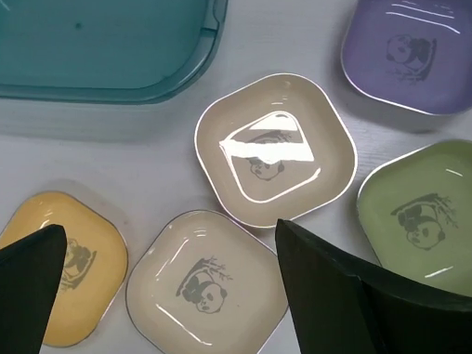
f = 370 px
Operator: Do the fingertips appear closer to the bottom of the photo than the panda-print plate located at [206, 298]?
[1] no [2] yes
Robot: 1
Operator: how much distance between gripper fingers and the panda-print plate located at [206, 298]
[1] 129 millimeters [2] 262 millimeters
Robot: 2
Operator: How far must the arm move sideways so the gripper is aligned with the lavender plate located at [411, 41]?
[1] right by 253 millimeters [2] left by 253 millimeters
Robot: 1
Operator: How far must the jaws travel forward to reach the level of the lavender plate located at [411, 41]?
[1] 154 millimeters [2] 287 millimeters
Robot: 2
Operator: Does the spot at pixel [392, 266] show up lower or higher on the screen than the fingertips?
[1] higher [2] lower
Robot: 2
